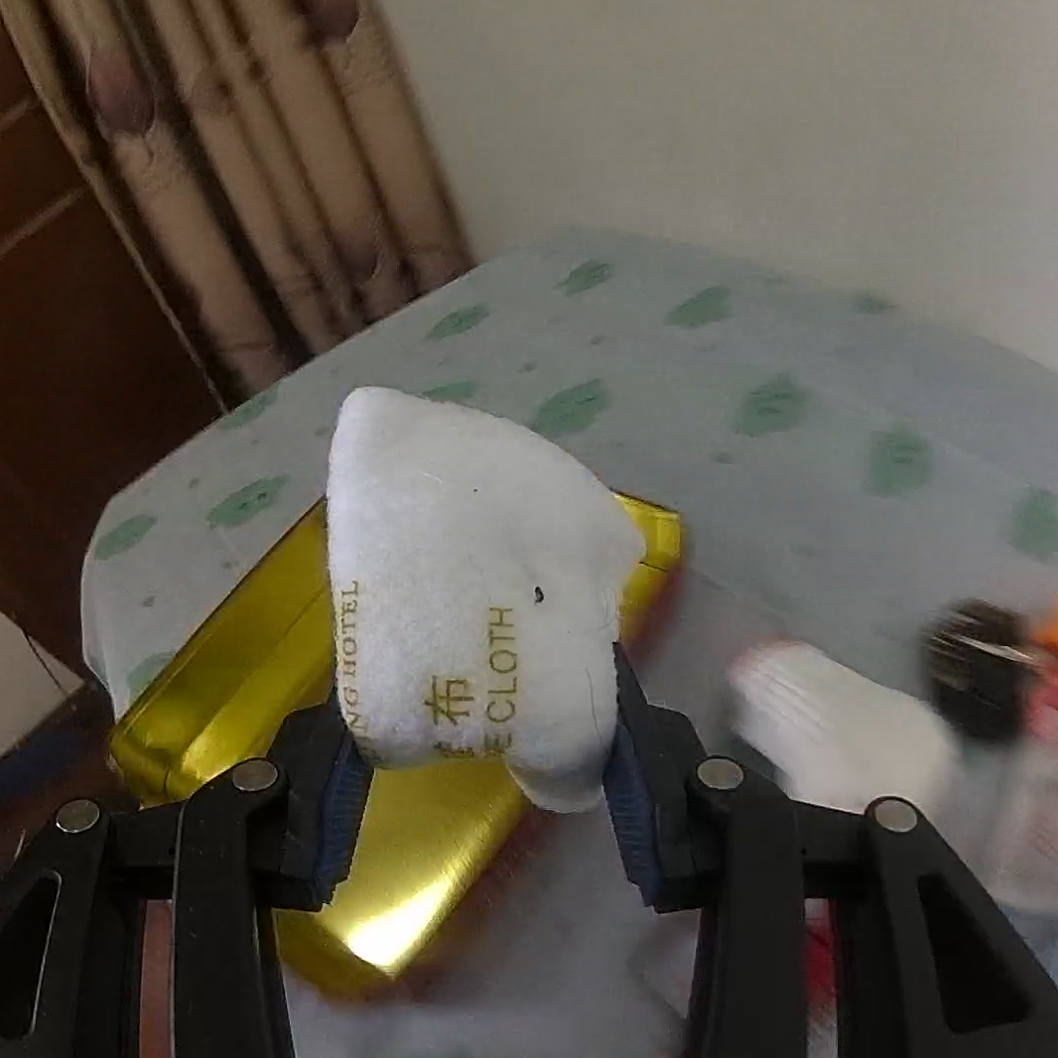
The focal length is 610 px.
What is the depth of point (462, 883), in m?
0.170
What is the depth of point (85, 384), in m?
0.795
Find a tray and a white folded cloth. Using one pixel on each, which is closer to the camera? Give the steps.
Tray: at (232, 702), depth ≈ 27.5 cm
White folded cloth: at (470, 593), depth ≈ 10.6 cm
Depths: 10.6 < 27.5
Answer: white folded cloth
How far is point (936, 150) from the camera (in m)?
0.294
